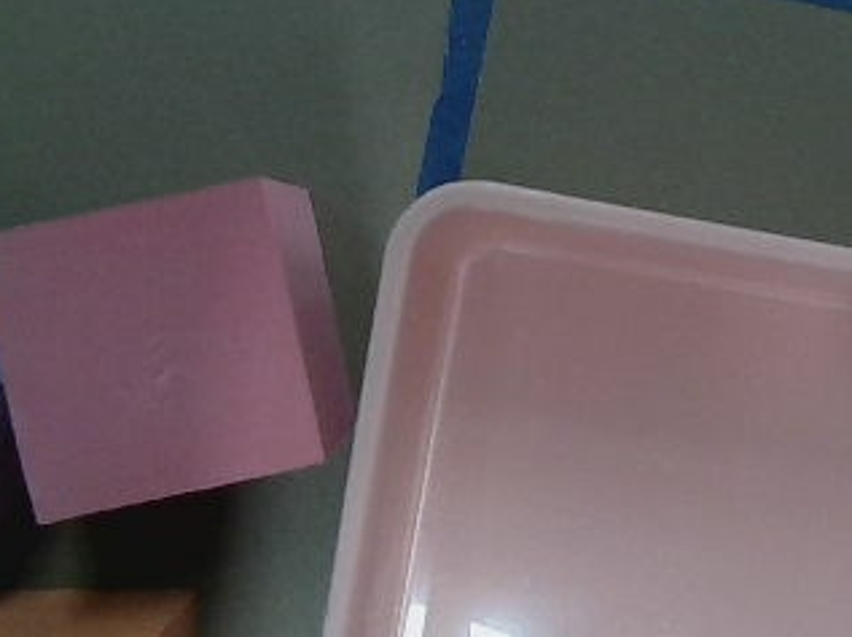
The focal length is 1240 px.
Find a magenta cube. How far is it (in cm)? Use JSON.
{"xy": [162, 329], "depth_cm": 25.0}
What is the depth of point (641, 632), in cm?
32.2
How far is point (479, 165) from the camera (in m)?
0.308
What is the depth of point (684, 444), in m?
0.317
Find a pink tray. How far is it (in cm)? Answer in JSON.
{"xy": [821, 619], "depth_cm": 32.4}
